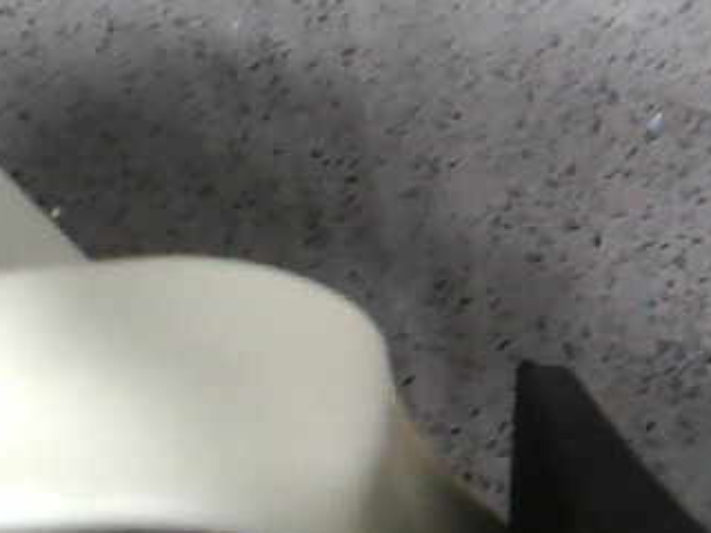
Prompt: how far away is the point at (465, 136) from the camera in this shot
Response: Roughly 21.2 centimeters.

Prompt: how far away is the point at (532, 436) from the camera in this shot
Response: Roughly 9.8 centimeters.

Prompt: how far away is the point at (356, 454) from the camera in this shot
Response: Roughly 9.4 centimeters.

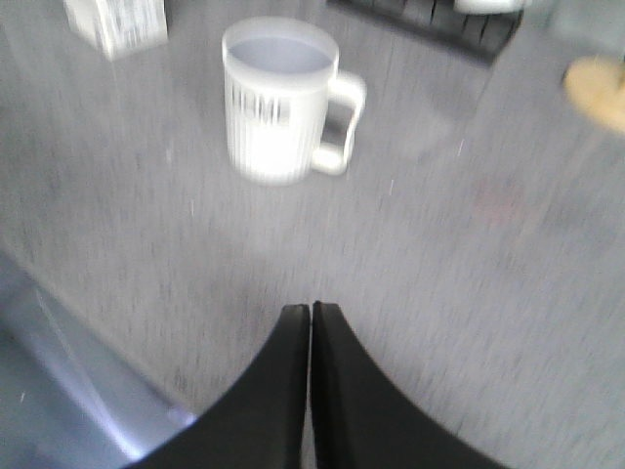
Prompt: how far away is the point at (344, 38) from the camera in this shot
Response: Roughly 54.6 centimeters.

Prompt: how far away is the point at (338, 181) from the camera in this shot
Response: Roughly 39.9 centimeters.

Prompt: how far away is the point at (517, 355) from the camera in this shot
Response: Roughly 31.5 centimeters.

